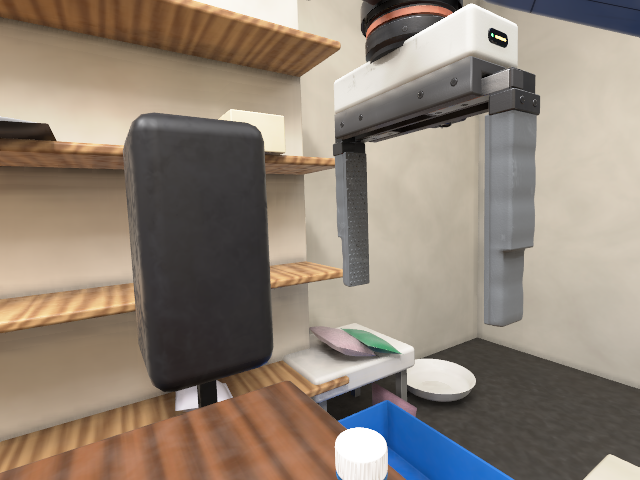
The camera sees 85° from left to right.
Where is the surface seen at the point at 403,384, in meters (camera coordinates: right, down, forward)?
(0.388, 0.671, 1.616)

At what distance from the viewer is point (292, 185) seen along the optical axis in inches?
60.08

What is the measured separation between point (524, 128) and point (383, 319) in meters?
2.091

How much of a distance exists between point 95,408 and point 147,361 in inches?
31.45

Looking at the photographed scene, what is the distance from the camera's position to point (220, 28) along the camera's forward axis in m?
1.093

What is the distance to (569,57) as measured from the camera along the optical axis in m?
2.077

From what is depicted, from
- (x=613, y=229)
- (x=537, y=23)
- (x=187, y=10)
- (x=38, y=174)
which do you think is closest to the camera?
(x=187, y=10)

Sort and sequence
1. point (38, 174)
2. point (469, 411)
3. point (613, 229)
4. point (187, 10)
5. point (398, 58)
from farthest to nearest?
point (613, 229) > point (469, 411) > point (38, 174) > point (187, 10) > point (398, 58)

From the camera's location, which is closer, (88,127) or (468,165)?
(88,127)

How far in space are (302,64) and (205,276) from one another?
3.564ft

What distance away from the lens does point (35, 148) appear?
0.819 metres

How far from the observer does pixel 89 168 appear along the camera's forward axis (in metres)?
1.126

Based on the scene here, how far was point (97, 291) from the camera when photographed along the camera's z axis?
1091 millimetres

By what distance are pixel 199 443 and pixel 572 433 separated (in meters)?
1.794

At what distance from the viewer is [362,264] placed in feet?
1.051

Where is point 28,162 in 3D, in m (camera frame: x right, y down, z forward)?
(-0.811, -0.216, 0.968)

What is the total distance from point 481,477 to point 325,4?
2.182m

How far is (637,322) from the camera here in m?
1.903

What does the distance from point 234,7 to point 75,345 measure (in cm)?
134.5

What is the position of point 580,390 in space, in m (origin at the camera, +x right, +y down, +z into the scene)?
(1.440, 0.832, 1.922)

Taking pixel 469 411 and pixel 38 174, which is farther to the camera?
pixel 469 411

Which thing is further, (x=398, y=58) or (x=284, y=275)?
(x=284, y=275)

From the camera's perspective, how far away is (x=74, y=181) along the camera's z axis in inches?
43.57
